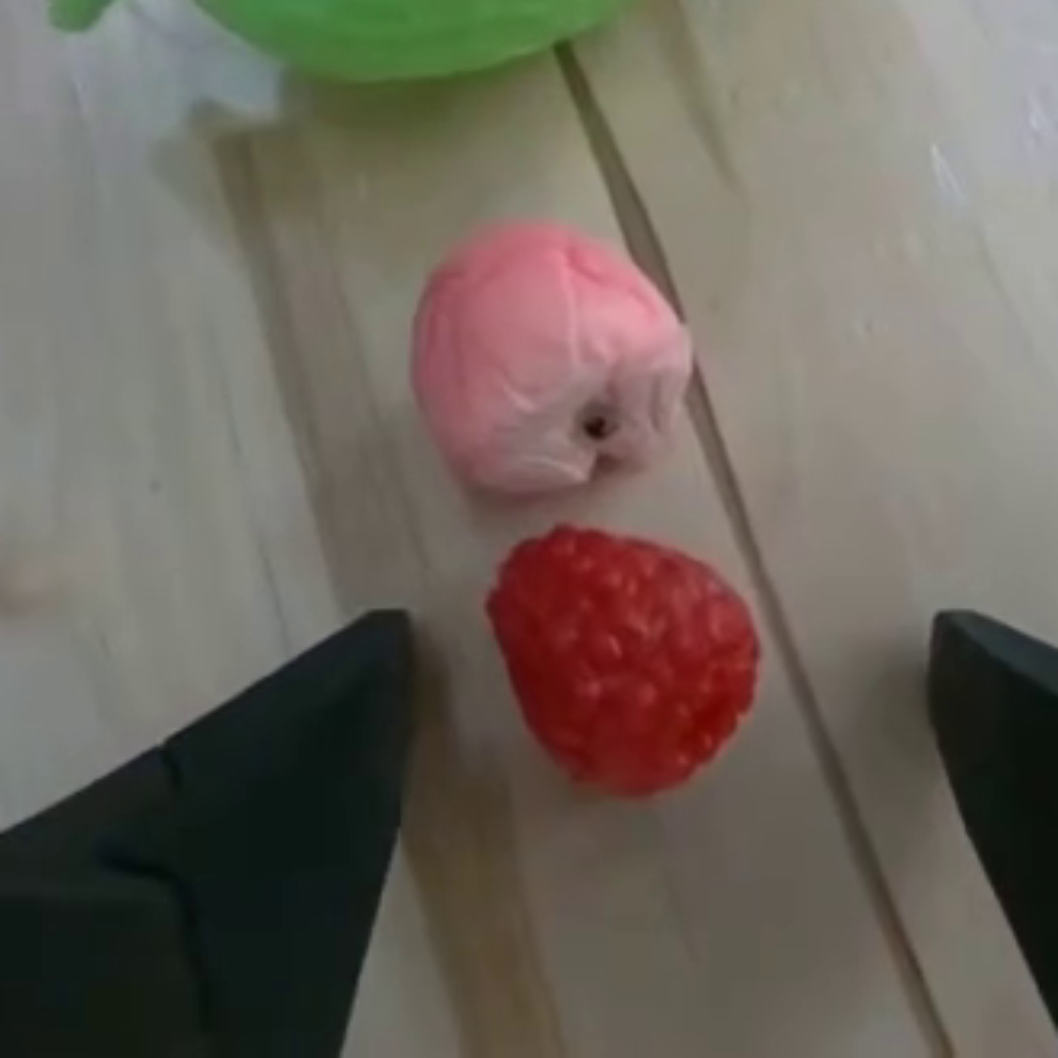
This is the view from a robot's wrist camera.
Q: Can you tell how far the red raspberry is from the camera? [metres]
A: Approximately 0.095 m
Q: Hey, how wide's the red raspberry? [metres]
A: Approximately 0.023 m
